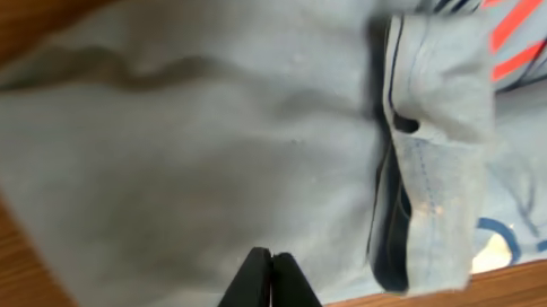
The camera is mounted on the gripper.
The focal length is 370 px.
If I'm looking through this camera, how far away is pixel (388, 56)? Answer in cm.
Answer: 14.3 centimeters.
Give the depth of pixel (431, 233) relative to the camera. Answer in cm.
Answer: 15.0 centimeters.
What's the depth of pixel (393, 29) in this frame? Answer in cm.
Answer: 14.0 centimeters.
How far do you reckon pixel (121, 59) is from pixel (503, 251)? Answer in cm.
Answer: 22.7 centimeters.
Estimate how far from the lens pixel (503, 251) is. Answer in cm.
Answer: 21.2 centimeters.
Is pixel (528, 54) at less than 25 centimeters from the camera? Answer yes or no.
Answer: Yes.
